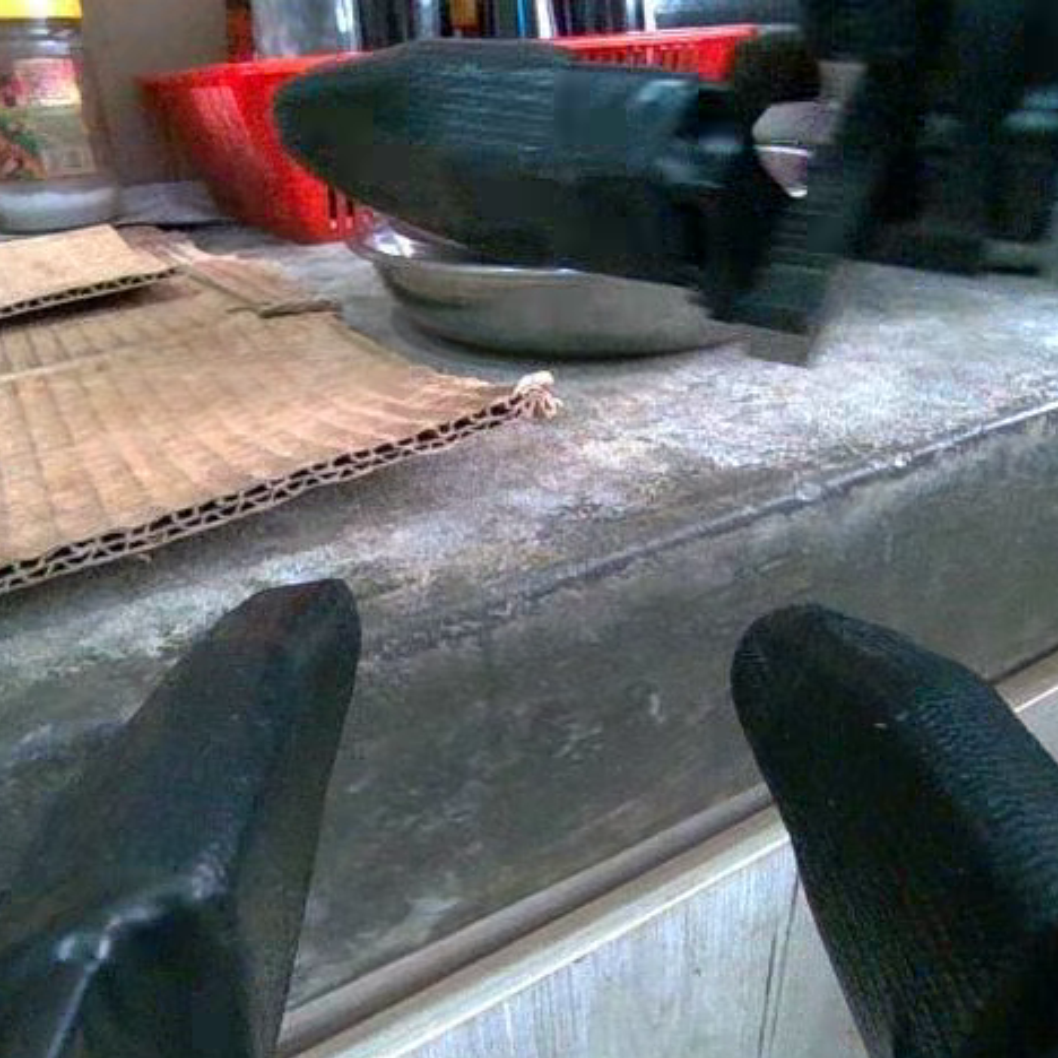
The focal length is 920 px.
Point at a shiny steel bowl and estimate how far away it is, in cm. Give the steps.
Position in the image: (518, 310)
Endpoints: (381, 274), (706, 345)
Size in the image = √((706 - 381)² + (345 - 274)²) = 333 px
Physical size ≈ 9.5 cm
Distance = focal length · physical size / size in the image = 920 · 9.5 / 333 = 26.2 cm
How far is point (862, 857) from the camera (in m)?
0.076
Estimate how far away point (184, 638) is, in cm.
13.9
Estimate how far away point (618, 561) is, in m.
0.164
